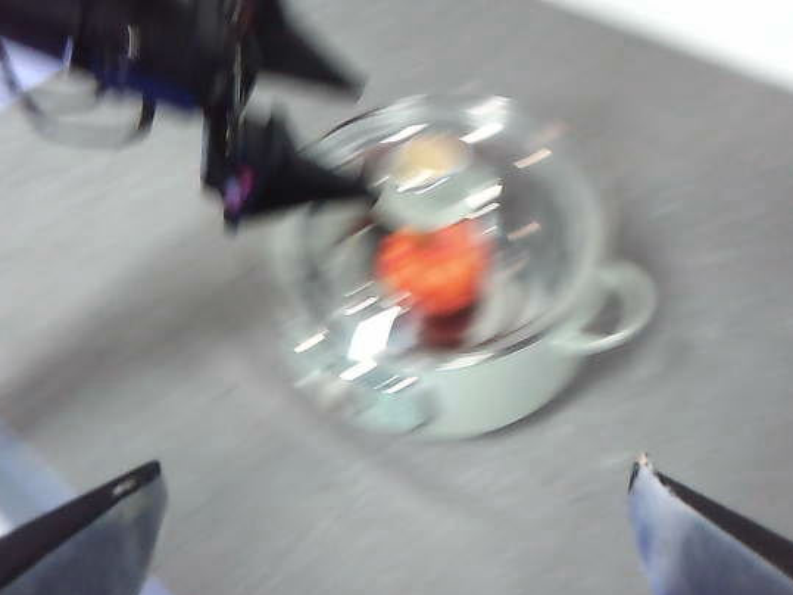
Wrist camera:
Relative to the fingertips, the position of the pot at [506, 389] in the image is higher.
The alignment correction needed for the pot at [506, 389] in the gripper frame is 74 mm right and 116 mm down.
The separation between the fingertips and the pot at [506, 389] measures 327 mm.
